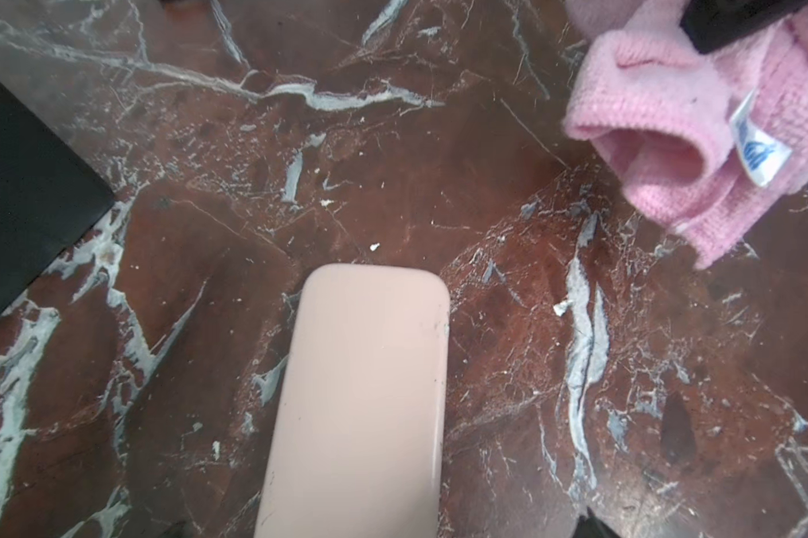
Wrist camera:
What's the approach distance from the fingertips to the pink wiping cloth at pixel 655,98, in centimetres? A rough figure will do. 7cm
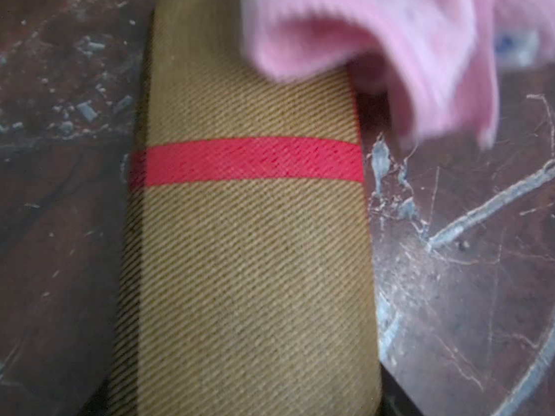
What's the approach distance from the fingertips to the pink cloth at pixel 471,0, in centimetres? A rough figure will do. 3cm
